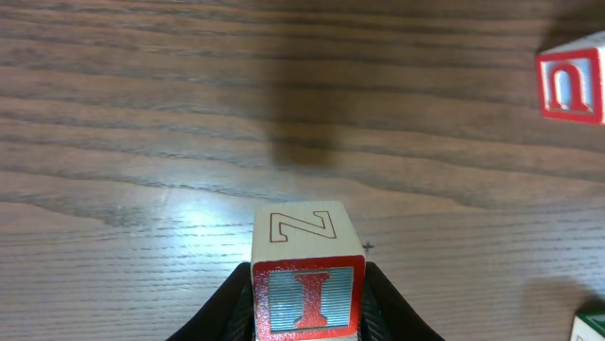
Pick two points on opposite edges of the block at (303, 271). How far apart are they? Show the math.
Actual size ≈ 2.9 cm
Edge pixels: (251, 271), (364, 271)
Size in the image = 364 - 251 = 113 px
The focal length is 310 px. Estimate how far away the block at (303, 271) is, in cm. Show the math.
Distance from the camera = focal length × actual size / size in the image = 310 × 2.9 / 113 = 8.0 cm
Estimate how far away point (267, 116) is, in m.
0.139
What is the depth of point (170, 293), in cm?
15.9
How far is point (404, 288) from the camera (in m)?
0.167
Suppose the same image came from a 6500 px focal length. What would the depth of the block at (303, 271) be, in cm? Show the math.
Distance from the camera = focal length × actual size / size in the image = 6500 × 2.9 / 113 = 166.8 cm
